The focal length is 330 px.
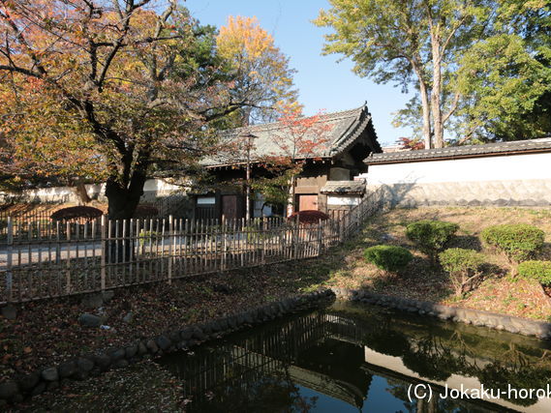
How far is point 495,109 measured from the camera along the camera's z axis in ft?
54.3

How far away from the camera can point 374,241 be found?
484 inches

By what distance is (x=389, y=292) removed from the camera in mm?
9358

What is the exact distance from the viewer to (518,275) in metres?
8.44

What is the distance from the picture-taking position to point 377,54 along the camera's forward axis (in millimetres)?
21635

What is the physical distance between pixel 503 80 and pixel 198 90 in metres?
16.2

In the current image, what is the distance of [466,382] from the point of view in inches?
205

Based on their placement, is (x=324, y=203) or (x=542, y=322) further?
(x=324, y=203)

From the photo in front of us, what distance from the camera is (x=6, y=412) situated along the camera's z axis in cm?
400

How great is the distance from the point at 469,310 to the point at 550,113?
19.1 m

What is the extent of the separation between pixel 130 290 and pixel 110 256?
0.80 meters

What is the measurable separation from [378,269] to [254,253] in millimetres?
4085

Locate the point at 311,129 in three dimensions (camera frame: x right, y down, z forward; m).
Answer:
(1.85, -4.00, 17.14)

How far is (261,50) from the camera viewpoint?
1006 inches

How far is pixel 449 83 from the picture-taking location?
1975 centimetres

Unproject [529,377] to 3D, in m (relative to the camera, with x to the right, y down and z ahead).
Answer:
(4.05, 2.74, 5.26)

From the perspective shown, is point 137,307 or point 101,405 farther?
point 137,307

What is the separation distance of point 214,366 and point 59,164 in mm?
5607

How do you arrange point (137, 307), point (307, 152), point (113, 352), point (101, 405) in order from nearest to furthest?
point (101, 405)
point (113, 352)
point (137, 307)
point (307, 152)

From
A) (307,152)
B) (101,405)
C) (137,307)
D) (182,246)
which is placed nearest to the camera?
(101,405)

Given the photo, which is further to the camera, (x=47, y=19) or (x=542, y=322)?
(x=542, y=322)

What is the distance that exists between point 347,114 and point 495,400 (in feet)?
51.8

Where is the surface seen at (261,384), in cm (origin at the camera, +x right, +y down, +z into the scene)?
(-21, 276, 515)
